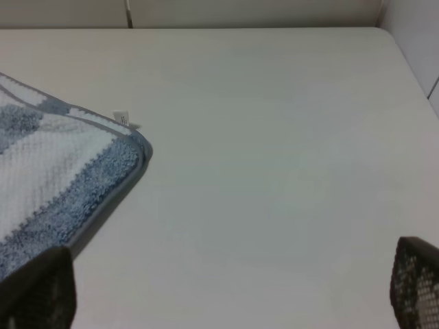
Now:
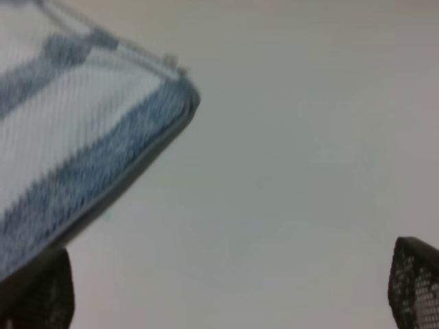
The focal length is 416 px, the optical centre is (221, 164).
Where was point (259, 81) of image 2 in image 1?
[207, 129]
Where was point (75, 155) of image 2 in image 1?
[30, 216]
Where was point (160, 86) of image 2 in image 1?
[112, 142]
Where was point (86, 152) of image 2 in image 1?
[42, 212]
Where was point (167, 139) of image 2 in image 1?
[123, 191]
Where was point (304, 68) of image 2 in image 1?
[248, 113]
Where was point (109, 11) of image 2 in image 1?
[60, 81]
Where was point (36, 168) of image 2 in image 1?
out of view
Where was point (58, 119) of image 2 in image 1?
[13, 184]
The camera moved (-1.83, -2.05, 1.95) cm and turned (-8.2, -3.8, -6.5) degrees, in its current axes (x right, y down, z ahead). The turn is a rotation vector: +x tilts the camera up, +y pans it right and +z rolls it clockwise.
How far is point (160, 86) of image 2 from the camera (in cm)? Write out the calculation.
Same point in image 1: (112, 142)
Lens distortion: small
With the camera's turn undone = (112, 142) rotated by (8.2, 3.8, 6.5) degrees = (146, 71)
Shift in y = 71 - 86 = -15 px
Pixels from centre = 71 - 164 = -93 px
Depth = (focal length * move down - pixels from centre * move ahead) / shift = (416 * (-2.05) - (-93) * 1.95) / (-15) = (-852.8 - (-181.35)) / (-15) = -671.45 / (-15) = 44.8 cm
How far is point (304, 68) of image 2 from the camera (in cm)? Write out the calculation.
Same point in image 1: (248, 113)
Lens distortion: small
With the camera's turn undone = (248, 113) rotated by (8.2, 3.8, 6.5) degrees = (286, 56)
Shift in x = 286 - 304 = -18 px
Pixels from centre = 286 - 221 = 65 px
Depth = (focal length * move right - pixels from centre * move ahead) / shift = (416 * (-1.83) - 65 * 1.95) / (-18) = (-761.28 - 126.75) / (-18) = -888.03 / (-18) = 49.3 cm
